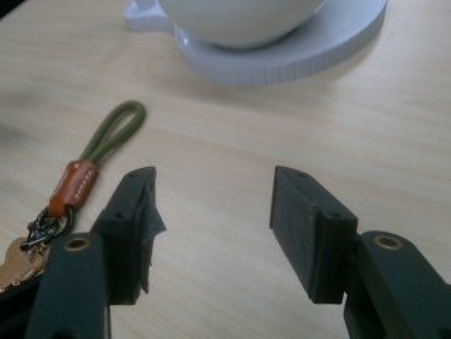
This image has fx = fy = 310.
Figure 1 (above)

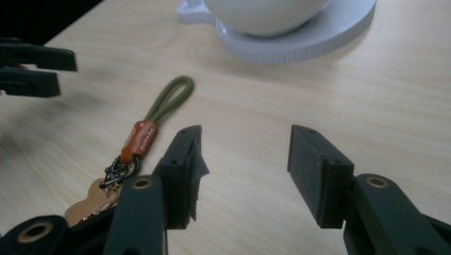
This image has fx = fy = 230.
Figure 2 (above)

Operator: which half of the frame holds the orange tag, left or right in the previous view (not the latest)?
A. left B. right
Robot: A
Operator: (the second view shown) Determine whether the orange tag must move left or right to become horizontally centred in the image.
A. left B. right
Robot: B
